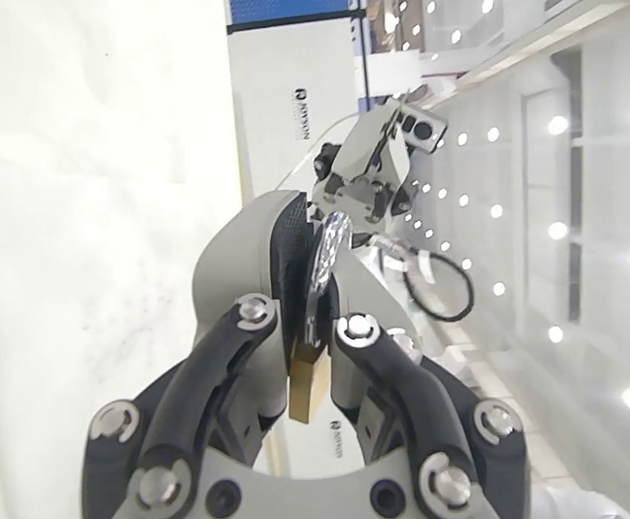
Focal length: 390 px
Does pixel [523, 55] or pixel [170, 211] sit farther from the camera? pixel [523, 55]
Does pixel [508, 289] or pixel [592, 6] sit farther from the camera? pixel [508, 289]
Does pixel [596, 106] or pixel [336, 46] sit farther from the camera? pixel [596, 106]
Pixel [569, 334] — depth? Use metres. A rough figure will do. 5.2 m
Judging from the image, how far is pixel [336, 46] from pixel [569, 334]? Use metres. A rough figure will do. 4.8 m
